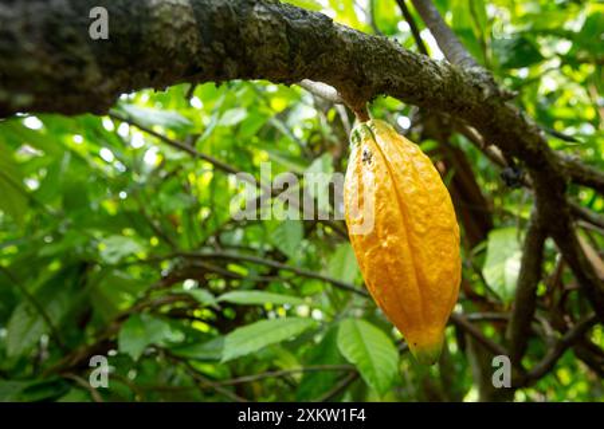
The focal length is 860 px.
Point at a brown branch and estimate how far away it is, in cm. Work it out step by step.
Location: (273, 266)
Edges: (168, 258), (367, 292)
Size in the image = sqrt((367 - 168)**2 + (292 - 258)**2) = 202 px
Actual size ~ 28.1 cm
Depth = focal length * actual size / size in the image = 860 * 28.1 / 202 = 119.6 cm
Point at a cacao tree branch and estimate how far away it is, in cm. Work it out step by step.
Location: (526, 288)
Edges: (514, 362), (537, 212)
Size in the image = sqrt((537 - 514)**2 + (362 - 212)**2) = 152 px
Actual size ~ 18.8 cm
Depth = focal length * actual size / size in the image = 860 * 18.8 / 152 = 106.4 cm
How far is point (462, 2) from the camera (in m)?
1.226
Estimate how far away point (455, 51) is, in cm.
97.4
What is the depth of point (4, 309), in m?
1.397
